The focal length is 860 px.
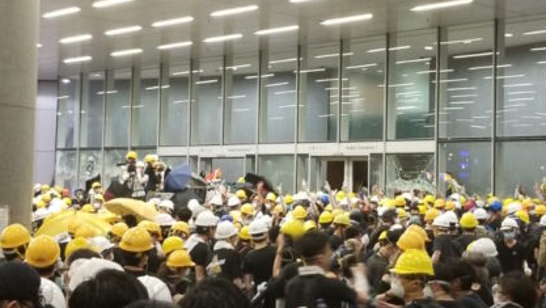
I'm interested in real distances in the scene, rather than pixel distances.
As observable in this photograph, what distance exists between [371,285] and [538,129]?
1782 centimetres

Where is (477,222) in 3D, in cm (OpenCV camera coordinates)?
(350, 117, 1451)

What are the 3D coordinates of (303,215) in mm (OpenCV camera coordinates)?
(496, 1011, 13974)

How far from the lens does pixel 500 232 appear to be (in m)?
12.1

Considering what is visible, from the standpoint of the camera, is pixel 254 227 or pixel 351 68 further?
pixel 351 68

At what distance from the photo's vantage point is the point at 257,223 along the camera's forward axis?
434 inches

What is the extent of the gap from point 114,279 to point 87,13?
2365 cm

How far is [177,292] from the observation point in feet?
25.9

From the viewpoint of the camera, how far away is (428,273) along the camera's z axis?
6.70 metres

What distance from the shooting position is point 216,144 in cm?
3444

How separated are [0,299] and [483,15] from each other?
23.0 metres

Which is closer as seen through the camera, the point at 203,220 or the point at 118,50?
the point at 203,220

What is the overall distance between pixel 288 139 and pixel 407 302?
25571 millimetres

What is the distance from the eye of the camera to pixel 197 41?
1202 inches

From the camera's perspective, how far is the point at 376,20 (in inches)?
1041

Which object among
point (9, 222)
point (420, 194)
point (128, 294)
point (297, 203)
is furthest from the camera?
point (420, 194)

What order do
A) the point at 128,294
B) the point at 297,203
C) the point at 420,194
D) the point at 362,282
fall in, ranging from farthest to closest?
the point at 420,194
the point at 297,203
the point at 362,282
the point at 128,294

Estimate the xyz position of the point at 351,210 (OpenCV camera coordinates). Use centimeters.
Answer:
(156, 112, 1688)

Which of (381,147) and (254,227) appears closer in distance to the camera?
(254,227)

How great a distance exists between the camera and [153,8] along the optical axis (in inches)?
997

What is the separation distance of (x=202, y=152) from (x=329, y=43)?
7.53 metres

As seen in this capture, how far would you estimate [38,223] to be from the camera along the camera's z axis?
46.6ft

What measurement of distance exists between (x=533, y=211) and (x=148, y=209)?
286 inches
